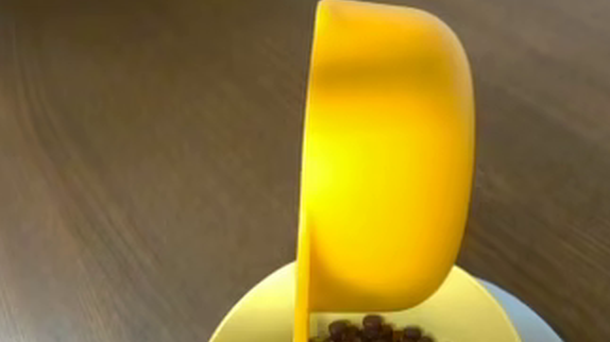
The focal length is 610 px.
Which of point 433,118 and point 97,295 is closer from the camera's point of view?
point 433,118

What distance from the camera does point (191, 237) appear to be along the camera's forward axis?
393 millimetres

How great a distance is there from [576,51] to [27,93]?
0.472m

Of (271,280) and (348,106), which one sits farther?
(271,280)

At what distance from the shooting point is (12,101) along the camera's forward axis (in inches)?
22.74

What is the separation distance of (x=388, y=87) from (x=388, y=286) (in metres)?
0.035

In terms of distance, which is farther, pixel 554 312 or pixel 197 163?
pixel 197 163

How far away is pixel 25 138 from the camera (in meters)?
0.525

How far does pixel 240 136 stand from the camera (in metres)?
0.445

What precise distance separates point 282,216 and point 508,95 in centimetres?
16.5

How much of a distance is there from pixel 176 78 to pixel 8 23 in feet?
0.974

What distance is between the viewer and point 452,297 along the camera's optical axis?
0.232 meters

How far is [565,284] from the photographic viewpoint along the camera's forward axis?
0.979 feet

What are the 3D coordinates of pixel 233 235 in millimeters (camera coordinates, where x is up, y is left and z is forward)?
(-40, 45, 384)

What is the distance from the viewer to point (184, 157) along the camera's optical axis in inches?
17.67

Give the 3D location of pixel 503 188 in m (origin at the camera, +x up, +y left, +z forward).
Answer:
(-0.010, -0.113, 0.348)

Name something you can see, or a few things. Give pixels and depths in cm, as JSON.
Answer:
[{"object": "scoop", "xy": [386, 155], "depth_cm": 10.5}]

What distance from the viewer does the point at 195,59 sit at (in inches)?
20.98
